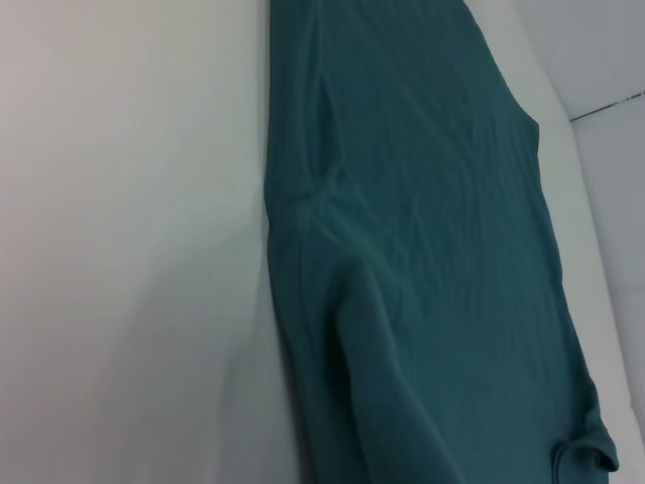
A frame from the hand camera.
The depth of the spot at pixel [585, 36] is 104.4 cm.
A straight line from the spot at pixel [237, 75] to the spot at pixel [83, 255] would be 12.4 cm long.
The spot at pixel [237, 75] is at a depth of 26.7 cm.
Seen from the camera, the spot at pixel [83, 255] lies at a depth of 17.4 cm.
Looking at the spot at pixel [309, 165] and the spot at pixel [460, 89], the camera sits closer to the spot at pixel [309, 165].
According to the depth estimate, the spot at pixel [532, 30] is 103.7 cm from the camera.
